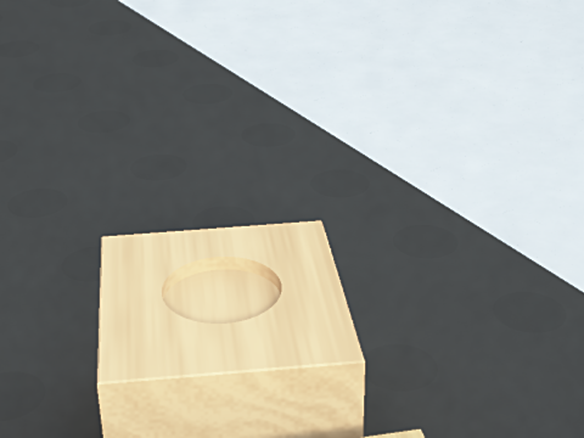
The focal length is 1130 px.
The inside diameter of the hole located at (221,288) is 4 cm.
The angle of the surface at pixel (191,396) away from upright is 0°.
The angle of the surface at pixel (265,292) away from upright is 90°.
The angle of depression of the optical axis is 30°.
